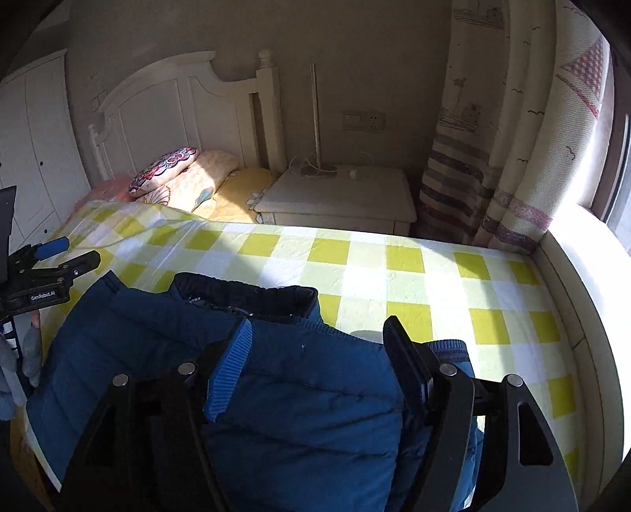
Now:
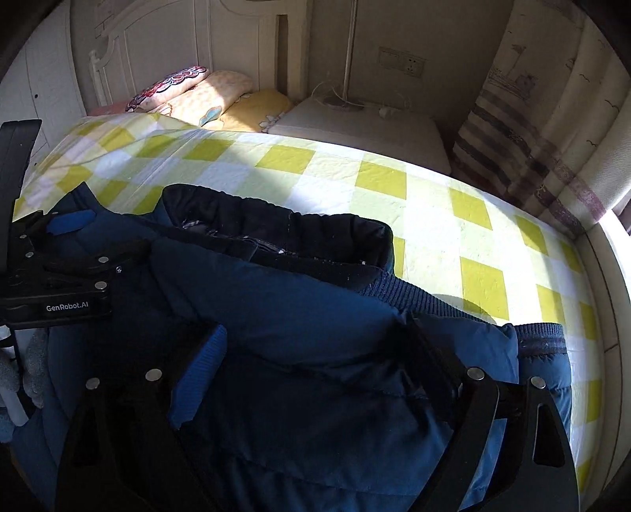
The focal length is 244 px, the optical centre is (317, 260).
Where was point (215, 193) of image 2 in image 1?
[209, 278]
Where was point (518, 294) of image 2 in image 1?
[446, 320]
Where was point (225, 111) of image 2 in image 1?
[216, 191]
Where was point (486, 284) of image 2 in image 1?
[410, 318]
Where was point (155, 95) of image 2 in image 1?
[153, 178]
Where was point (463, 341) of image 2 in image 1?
[346, 356]
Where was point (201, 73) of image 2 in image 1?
[192, 155]
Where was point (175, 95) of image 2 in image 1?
[171, 177]
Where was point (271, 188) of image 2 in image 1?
[247, 269]
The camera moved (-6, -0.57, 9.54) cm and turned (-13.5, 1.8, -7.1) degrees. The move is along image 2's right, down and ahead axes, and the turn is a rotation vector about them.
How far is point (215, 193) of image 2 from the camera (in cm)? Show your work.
Same point in image 1: (209, 278)
Lens distortion: too large to triangulate
Depth by eye: about 19.5 cm
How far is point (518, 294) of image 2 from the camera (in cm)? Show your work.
Same point in image 1: (446, 320)
Lens distortion: too large to triangulate
Depth by eye: about 18.0 cm
